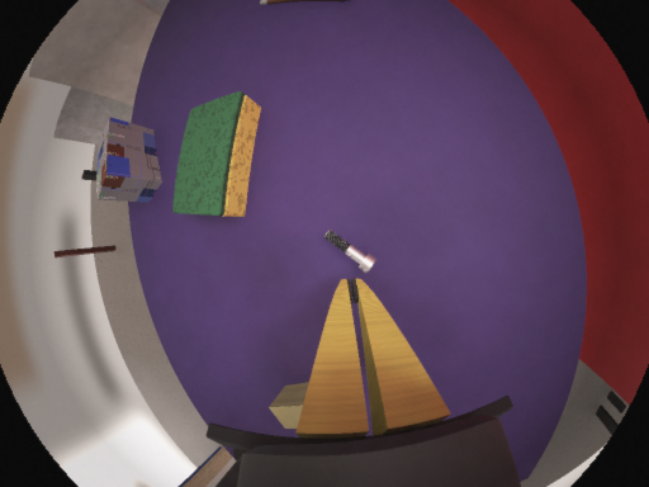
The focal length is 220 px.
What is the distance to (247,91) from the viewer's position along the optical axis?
0.169 metres

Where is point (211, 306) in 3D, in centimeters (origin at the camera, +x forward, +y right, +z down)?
(19.6, -11.8, 6.5)

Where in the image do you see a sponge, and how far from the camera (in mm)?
(217, 157), 142 mm

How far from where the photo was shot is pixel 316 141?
5.99 inches

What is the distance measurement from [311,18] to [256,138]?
0.164 meters

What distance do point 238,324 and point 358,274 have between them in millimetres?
125

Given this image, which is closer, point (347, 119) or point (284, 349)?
point (347, 119)

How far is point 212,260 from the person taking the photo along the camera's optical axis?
19.0cm

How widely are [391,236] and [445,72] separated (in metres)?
0.146

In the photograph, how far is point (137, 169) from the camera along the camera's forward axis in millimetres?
180

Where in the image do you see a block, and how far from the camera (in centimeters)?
(289, 405), 13.8 centimeters

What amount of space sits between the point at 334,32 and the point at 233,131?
0.474ft

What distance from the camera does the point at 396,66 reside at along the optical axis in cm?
12.8

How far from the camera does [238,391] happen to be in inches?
7.82

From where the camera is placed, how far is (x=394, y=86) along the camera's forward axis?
130mm

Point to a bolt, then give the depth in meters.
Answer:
[351, 251], 0.140 meters

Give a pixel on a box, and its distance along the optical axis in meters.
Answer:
[127,162], 0.166 meters

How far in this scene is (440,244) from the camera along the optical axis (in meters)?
0.131

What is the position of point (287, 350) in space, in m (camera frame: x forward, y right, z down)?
(0.172, -0.033, 0.095)
